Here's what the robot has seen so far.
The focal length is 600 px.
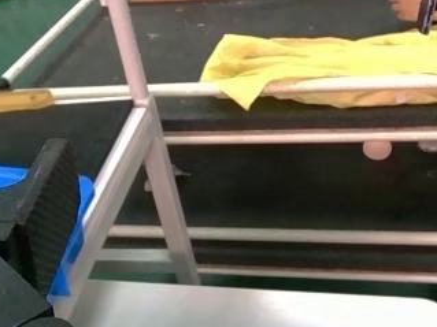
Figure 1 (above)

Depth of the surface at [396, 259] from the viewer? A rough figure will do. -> 134 cm
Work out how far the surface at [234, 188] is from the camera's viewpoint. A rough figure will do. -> 150 cm
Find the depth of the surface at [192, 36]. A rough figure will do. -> 153 cm
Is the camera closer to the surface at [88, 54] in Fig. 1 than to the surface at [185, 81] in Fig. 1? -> no
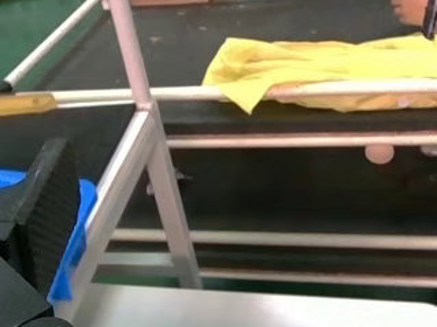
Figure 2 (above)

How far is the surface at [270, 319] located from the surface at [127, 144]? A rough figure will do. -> 29 cm
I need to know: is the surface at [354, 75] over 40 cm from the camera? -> yes
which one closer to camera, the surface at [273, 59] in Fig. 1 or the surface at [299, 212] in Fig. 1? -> the surface at [273, 59] in Fig. 1
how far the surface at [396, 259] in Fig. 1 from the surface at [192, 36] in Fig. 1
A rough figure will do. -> 74 cm
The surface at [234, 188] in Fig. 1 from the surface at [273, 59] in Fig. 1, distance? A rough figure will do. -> 41 cm
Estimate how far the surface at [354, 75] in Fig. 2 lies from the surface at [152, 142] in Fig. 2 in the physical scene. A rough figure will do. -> 47 cm
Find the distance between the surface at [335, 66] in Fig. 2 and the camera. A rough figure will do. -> 115 cm
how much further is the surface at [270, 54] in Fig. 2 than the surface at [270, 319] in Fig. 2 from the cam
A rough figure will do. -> 49 cm
